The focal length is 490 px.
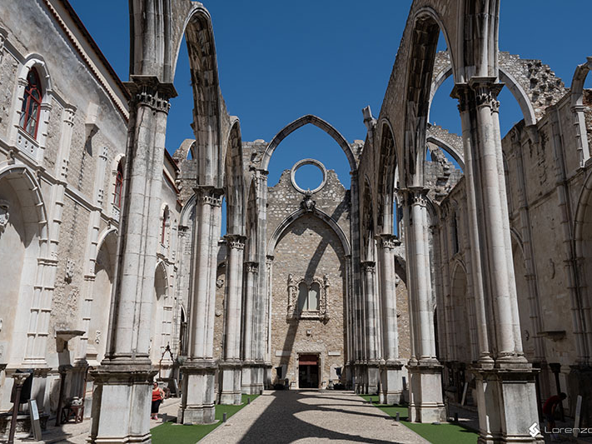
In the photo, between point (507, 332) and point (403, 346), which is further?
point (403, 346)

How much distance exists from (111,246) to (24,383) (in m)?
7.89

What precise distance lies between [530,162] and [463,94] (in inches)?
284

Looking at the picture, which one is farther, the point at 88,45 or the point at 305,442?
the point at 88,45

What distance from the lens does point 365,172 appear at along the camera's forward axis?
20.9m

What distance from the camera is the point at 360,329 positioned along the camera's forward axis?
22192 millimetres

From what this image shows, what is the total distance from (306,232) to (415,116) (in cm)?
1429

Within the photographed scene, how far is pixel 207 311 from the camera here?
12765 millimetres

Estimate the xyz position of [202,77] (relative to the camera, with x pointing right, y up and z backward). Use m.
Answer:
(-2.37, 3.67, -12.54)

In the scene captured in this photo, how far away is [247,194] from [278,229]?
20.1ft

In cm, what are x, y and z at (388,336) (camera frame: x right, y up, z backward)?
(306, -381, -1614)

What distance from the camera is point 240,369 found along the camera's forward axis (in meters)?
17.2

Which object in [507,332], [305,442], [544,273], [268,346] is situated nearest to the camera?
[507,332]

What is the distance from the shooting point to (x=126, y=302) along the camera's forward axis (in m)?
7.29

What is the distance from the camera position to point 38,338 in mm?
11398

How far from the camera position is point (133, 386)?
691 centimetres

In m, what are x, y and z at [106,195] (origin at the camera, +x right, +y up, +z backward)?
(-6.04, 0.85, -15.79)

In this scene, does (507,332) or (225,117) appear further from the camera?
(225,117)

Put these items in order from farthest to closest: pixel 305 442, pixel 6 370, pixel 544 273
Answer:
pixel 544 273 > pixel 6 370 > pixel 305 442

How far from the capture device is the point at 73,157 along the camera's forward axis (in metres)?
13.4

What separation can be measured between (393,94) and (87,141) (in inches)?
358

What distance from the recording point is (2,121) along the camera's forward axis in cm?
1007

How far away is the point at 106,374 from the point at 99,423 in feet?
2.08
